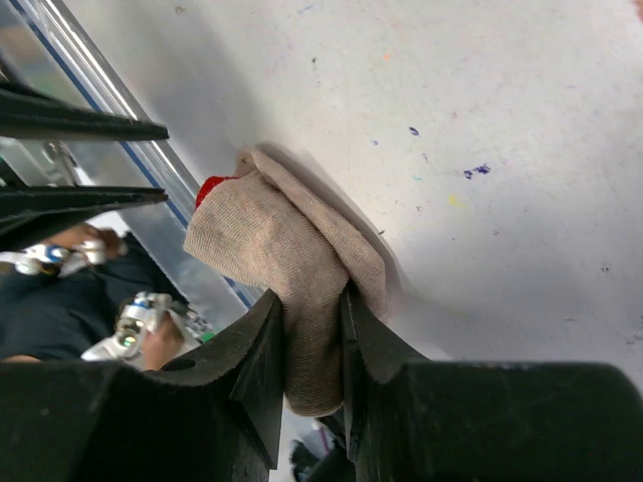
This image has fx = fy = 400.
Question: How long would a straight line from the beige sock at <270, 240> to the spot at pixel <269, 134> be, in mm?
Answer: ~38 millimetres

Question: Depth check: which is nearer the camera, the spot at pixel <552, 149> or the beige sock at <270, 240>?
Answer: The spot at pixel <552, 149>

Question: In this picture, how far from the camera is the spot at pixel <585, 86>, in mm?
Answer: ~56 millimetres

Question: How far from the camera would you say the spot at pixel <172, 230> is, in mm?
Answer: ~373 millimetres

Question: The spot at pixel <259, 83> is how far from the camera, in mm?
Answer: ~118 millimetres

